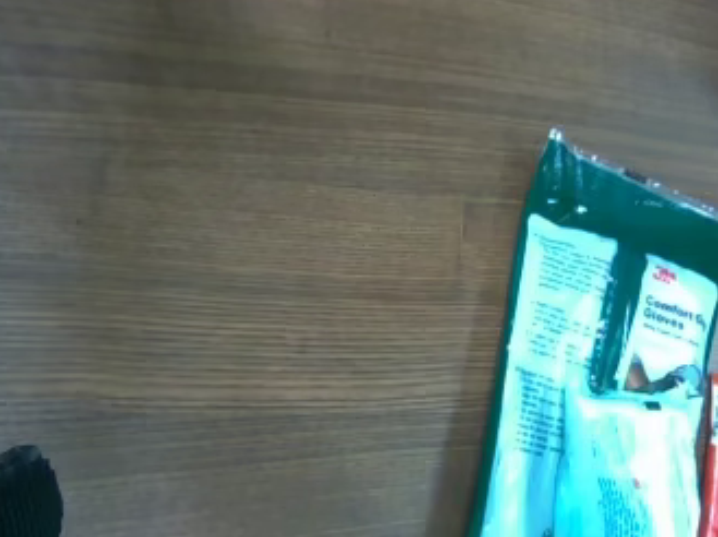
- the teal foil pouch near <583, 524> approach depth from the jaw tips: 156 mm
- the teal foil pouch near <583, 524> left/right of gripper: Right
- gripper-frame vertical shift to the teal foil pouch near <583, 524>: 183 mm down
